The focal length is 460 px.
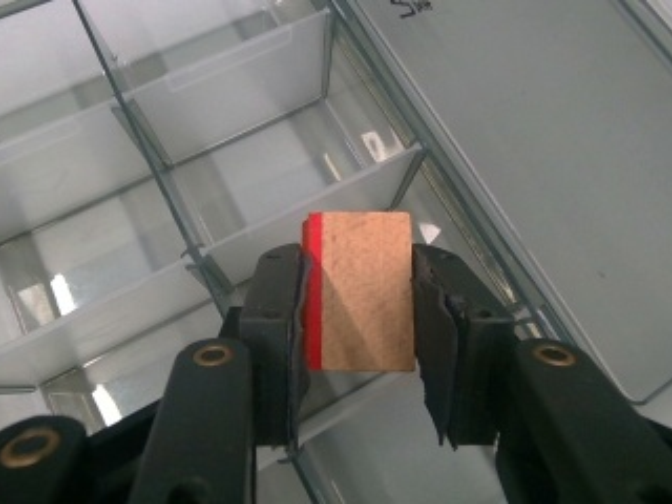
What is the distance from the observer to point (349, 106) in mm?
164

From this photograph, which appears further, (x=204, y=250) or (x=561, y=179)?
(x=561, y=179)

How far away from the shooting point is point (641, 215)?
0.155 m

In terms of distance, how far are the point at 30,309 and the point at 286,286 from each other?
0.348 feet

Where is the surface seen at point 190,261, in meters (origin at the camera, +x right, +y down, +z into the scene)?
(-0.034, 0.002, 0.104)

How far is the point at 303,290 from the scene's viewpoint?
81mm

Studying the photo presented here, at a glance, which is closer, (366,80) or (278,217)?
(278,217)

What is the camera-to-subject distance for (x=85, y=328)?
0.109m

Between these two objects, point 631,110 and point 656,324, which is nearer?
point 656,324

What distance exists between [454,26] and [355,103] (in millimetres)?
44

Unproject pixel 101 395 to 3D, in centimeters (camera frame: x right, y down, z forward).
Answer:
(-7.0, 4.3, 13.3)

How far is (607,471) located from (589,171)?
0.133 metres

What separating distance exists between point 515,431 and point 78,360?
119 mm

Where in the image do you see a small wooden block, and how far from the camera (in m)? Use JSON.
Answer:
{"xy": [360, 290], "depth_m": 0.087}

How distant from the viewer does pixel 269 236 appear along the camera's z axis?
11.0 cm

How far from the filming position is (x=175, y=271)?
0.105 meters

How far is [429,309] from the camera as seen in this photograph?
81 millimetres

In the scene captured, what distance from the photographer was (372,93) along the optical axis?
0.167 metres
